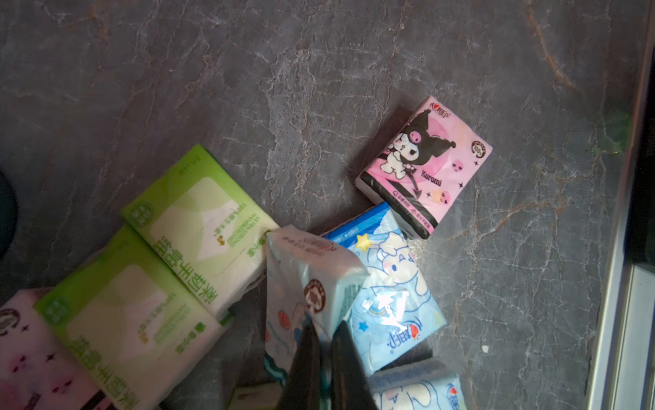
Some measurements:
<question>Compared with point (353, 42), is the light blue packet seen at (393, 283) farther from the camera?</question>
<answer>no</answer>
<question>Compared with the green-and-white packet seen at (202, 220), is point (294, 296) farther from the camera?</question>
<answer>no</answer>
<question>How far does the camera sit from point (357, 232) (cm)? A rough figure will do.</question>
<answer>13 cm</answer>
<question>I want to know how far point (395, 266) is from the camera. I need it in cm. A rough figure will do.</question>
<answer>13 cm</answer>
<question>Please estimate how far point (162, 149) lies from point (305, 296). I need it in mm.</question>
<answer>135 mm</answer>
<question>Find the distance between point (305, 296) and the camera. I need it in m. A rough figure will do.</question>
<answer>0.09 m</answer>
